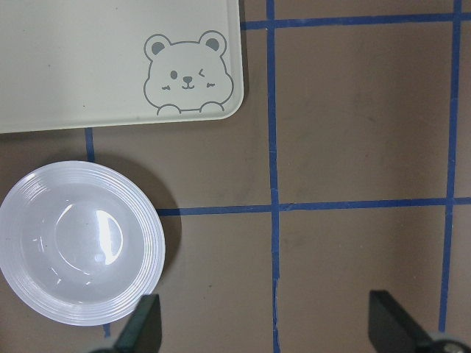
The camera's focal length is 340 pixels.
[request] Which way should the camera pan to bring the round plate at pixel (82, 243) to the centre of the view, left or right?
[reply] left
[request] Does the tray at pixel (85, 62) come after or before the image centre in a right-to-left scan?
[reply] after
